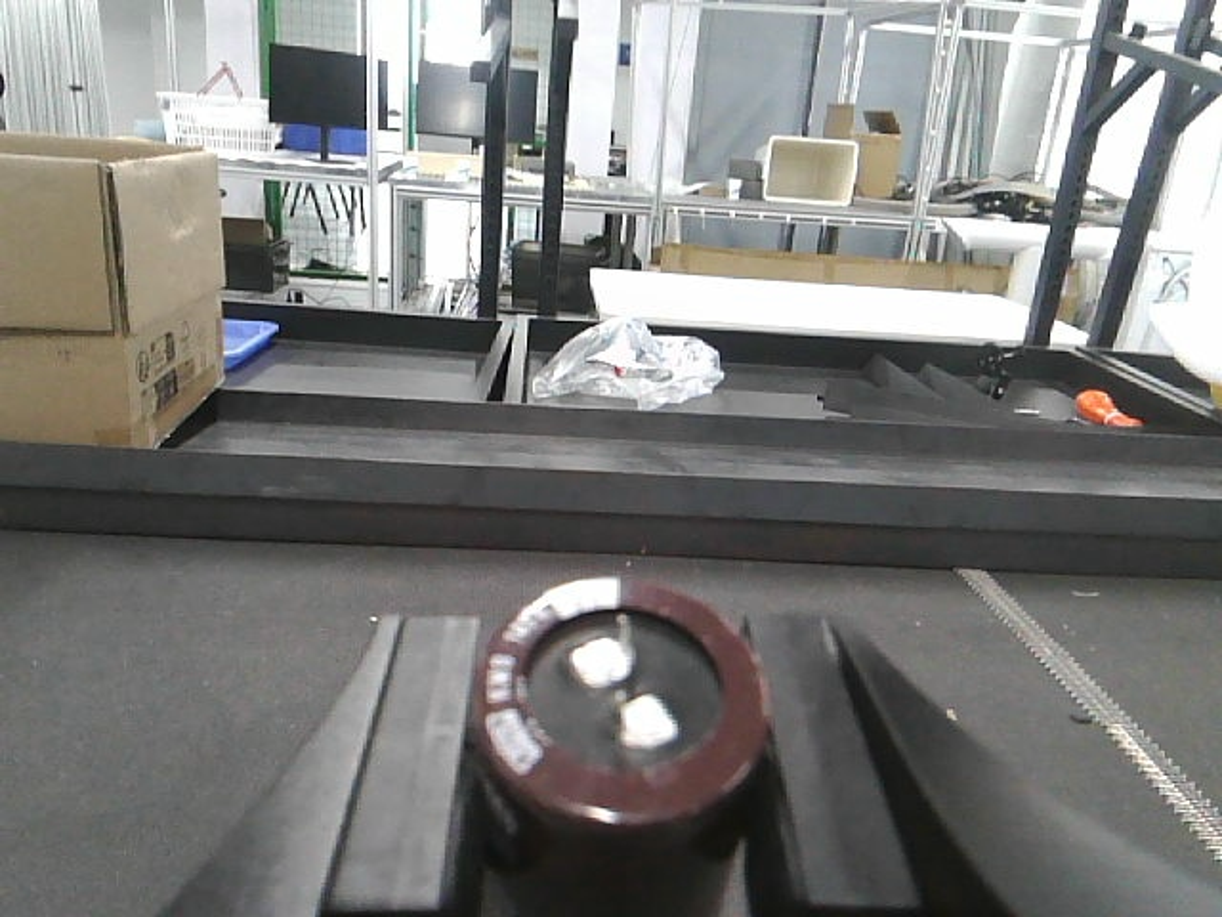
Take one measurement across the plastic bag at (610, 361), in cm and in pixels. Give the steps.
Real span ≈ 28.0 cm
Edges: (549, 358), (721, 369)
Apparent span = √((721 − 549)² + (369 − 358)²) = 172 px
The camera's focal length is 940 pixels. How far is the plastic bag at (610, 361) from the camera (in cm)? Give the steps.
Distance from the camera = focal length × real span ÷ apparent span = 940 × 28.0 ÷ 172 = 153.0 cm
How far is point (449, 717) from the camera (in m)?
0.091
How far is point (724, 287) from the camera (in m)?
2.319
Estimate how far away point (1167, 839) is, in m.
0.528
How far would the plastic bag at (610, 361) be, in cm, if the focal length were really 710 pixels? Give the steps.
Distance from the camera = focal length × real span ÷ apparent span = 710 × 28.0 ÷ 172 = 115.6 cm
